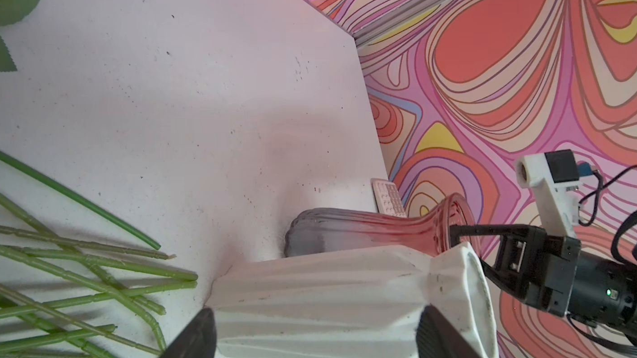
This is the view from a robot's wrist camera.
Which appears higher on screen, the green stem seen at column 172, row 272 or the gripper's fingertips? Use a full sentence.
The green stem seen at column 172, row 272 is higher in the picture.

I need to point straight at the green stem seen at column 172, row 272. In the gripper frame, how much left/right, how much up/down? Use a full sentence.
The in-plane displacement from the gripper axis to the green stem seen at column 172, row 272 amounts to 12.9 centimetres left and 12.4 centimetres down.

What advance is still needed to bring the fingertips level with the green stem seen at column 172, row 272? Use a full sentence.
The remaining forward travel before the fingers are even with the green stem seen at column 172, row 272 is 13.9 centimetres.

